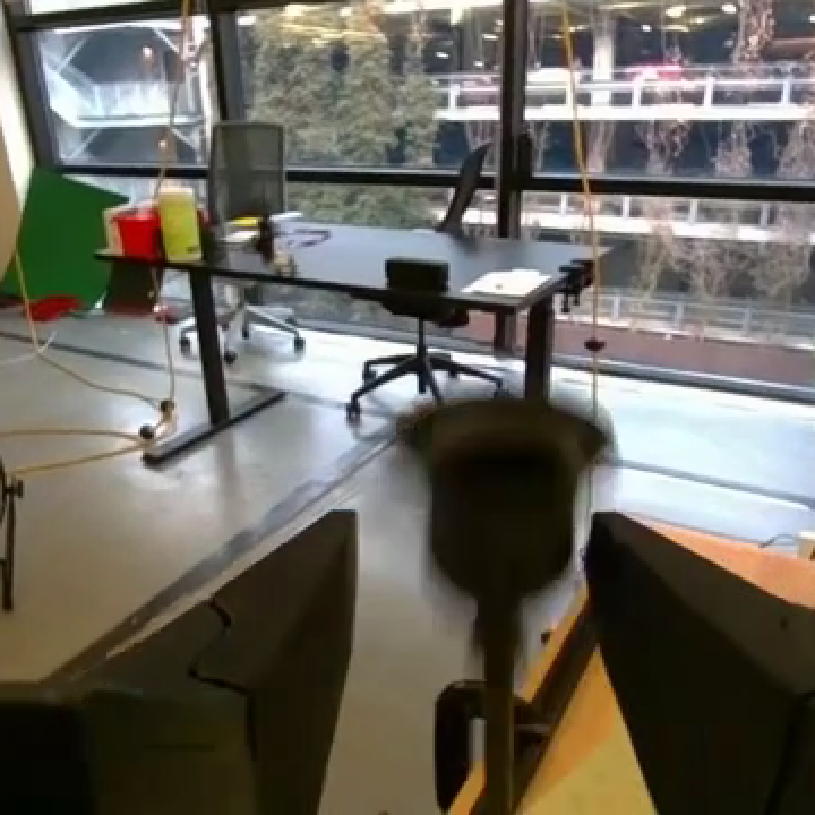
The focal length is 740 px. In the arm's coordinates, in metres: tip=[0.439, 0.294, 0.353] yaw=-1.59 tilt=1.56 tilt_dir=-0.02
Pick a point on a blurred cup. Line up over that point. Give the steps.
Blurred cup: pixel (510, 478)
Going straight down, the gripper lands at: (470, 542)
Gap right in the image ≈ 0.005 m
Gap up in the image ≈ -0.004 m
Image right, in the arm's axes = (cos(yaw), sin(yaw)) = (cos(-1.59), sin(-1.59)) = (-0.019, -1.000)
Image up, in the arm's axes = (-sin(yaw), cos(yaw)) = (1.000, -0.019)
Move = gap right × image right + gap up × image up = 0.005 × (-0.019, -1.000) + (-0.004) × (1.000, -0.019) = (-0.004, -0.005) m
Target = tip + move = (0.439, 0.294) + (-0.004, -0.005) = (0.435, 0.289) m
Distance to move = √((-0.004)² + (-0.005)²) = 0.006 m
Already lined up (within 0.02 m)? 0.006 < 0.02, so yes
